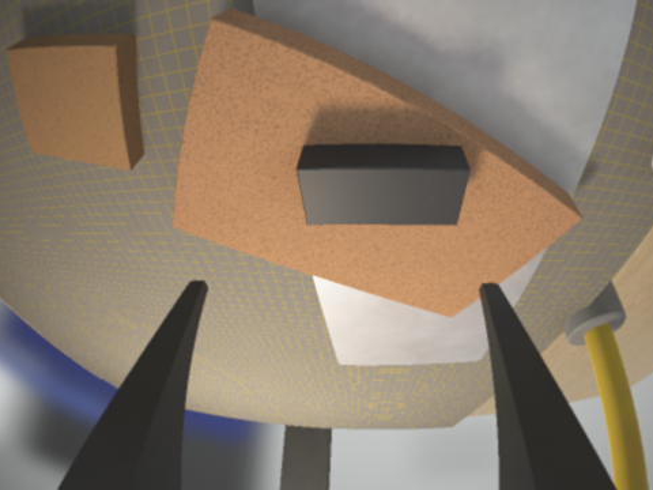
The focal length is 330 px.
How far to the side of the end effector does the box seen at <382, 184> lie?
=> Right 1.8 cm
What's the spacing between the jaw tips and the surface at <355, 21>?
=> ~12.7 cm
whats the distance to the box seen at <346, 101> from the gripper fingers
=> ~8.7 cm
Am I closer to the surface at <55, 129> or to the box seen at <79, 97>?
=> The box seen at <79, 97>
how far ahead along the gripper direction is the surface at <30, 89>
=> ~9.0 cm
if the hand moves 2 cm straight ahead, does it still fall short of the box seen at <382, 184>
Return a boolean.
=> True
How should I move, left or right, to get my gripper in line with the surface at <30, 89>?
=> Left
